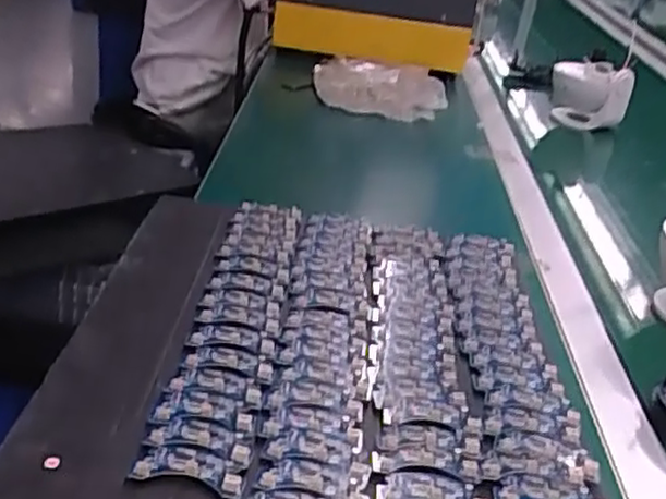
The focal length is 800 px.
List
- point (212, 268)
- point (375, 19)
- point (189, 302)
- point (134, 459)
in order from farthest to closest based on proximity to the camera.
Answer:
point (375, 19)
point (212, 268)
point (189, 302)
point (134, 459)

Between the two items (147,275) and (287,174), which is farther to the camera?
(287,174)

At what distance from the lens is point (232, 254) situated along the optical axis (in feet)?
2.296

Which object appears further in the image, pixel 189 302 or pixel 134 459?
pixel 189 302

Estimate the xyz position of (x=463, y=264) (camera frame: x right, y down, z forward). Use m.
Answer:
(0.123, 0.014, 0.753)

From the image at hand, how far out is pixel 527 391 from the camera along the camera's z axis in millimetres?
576

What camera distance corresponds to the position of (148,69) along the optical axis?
1771mm

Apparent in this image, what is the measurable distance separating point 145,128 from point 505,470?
4.715 feet

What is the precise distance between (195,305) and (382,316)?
5.91 inches

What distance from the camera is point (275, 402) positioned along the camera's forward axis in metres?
0.521

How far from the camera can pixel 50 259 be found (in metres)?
1.033

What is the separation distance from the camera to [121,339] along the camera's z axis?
564 millimetres

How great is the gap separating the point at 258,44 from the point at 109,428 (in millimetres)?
1183

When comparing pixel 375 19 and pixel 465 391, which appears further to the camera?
pixel 375 19

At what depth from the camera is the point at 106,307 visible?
60.2 cm

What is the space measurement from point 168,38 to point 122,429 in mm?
1432

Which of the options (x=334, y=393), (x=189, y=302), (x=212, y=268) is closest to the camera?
(x=334, y=393)

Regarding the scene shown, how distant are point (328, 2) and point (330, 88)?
23.6 centimetres

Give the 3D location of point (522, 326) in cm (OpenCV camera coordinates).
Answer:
(15.5, 6.3, 65.6)

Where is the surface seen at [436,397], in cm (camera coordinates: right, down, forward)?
(7.1, 10.2, 55.0)

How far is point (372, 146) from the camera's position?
121.3cm

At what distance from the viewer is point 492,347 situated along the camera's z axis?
0.626m

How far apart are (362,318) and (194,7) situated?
4.530 feet
